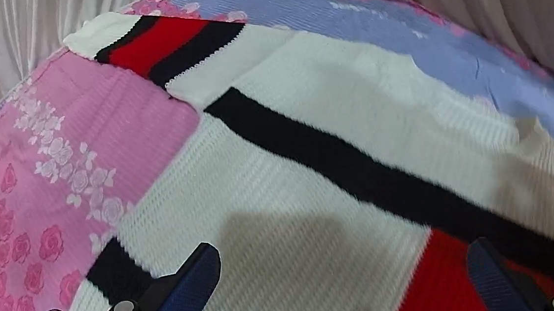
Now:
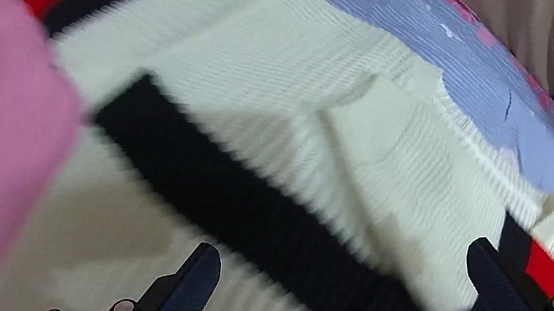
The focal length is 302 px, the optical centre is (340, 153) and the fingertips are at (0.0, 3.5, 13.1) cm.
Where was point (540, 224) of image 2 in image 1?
[522, 142]
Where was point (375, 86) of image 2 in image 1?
[366, 74]
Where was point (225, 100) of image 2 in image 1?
[280, 94]
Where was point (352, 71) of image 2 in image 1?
[349, 69]
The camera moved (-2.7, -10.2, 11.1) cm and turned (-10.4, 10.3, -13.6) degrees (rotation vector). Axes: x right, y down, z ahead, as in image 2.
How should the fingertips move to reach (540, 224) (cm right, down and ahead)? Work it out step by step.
Same point in image 1: (522, 142)
Lens distortion: too large to triangulate
Estimated depth: about 25.2 cm
Right of the camera: about 20.3 cm
Down from the camera: about 7.2 cm
From the fingertips = (right, down, depth) - fingertips = (20.3, 7.2, 25.2) - (0.0, 3.5, 13.1) = (20.3, 3.7, 12.1) cm
Would the fingertips close on that exact spot? no
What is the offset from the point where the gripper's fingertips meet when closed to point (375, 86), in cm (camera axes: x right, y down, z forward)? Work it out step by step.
Same point in image 1: (366, 74)
Lens distortion: small
With the camera's turn undone = (366, 74) rotated by (10.4, -10.3, 13.6) degrees = (338, 15)
Shift in y = 15 - 86 = -71 px
Pixels from centre = 15 - 153 = -138 px
Depth = (focal length * move down - pixels from centre * move ahead) / shift = (302 * (-10.2) - (-138) * 11.1) / (-71) = (-3080.4 - (-1531.8)) / (-71) = -1548.6 / (-71) = 21.8 cm
Right of the camera: about 2.6 cm
Down from the camera: about -5.0 cm
From the fingertips = (right, down, depth) - fingertips = (2.6, -5.0, 21.8) - (0.0, 3.5, 13.1) = (2.6, -8.5, 8.7) cm
Would the fingertips close on that exact spot? no
